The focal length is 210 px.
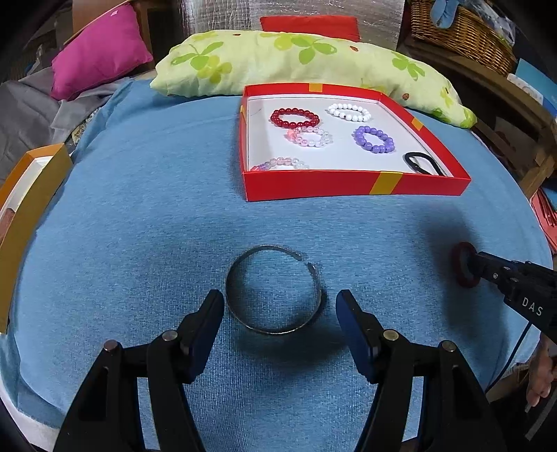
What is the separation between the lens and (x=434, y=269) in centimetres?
14.2

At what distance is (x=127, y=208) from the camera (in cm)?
17.8

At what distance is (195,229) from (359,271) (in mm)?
130

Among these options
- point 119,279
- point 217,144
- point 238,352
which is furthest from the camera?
point 217,144

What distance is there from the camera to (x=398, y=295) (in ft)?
0.440

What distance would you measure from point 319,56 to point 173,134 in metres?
0.298

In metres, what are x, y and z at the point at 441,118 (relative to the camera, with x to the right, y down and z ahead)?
(0.401, -0.296, 0.346)

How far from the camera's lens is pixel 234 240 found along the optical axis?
15.8 cm

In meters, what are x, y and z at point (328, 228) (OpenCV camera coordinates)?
(0.040, -0.008, 0.164)

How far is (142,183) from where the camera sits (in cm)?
19.8

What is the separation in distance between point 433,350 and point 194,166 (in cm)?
24.9

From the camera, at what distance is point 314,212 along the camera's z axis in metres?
0.172

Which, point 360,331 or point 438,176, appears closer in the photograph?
point 360,331

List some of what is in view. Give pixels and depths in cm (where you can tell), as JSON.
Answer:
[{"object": "blue cloth", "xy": [139, 208], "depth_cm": 17.7}, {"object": "black hair tie", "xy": [419, 161]}, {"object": "green leaf-print pillow", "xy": [295, 59], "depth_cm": 29.2}, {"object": "magenta cushion", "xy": [100, 48]}, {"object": "orange box", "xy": [31, 194]}, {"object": "wicker basket", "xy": [463, 31]}]

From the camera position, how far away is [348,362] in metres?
0.114

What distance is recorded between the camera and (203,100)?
0.339 m

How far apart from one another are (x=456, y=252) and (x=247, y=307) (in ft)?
0.637

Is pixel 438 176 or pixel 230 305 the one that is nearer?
pixel 230 305
